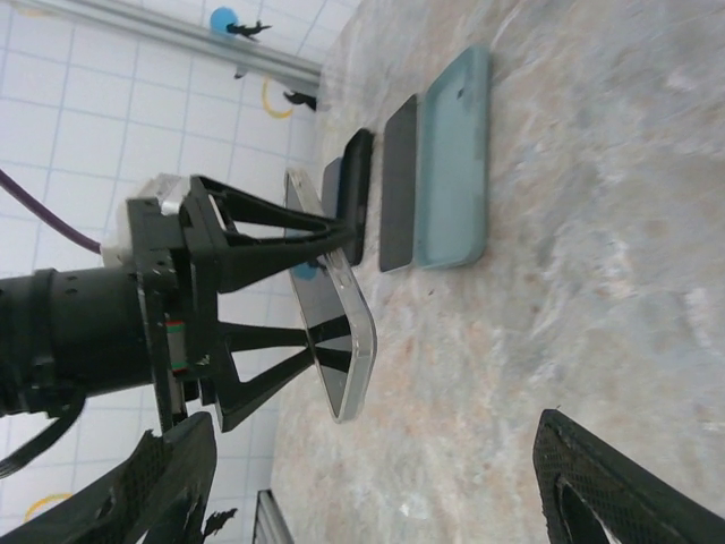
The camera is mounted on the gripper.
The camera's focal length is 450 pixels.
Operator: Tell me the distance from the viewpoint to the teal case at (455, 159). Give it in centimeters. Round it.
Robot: 31cm
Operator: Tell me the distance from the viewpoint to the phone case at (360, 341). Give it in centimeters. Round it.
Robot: 19cm
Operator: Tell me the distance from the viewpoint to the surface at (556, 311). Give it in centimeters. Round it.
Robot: 22cm
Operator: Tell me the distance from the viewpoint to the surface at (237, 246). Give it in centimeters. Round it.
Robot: 18cm
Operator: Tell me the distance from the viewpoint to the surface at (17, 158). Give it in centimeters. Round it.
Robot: 63cm
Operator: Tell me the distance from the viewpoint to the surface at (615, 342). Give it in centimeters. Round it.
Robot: 18cm
